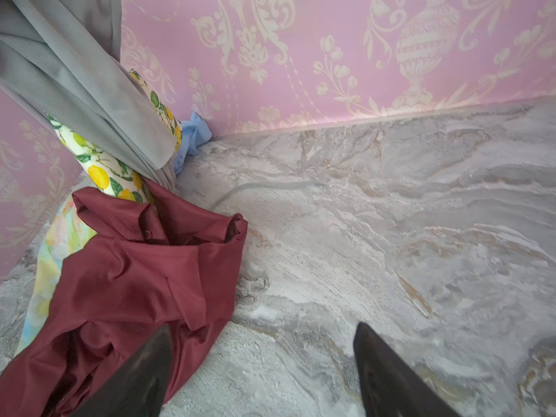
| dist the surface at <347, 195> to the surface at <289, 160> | 13.2 cm |
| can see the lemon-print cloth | yes |
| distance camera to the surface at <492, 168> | 36.0 cm |
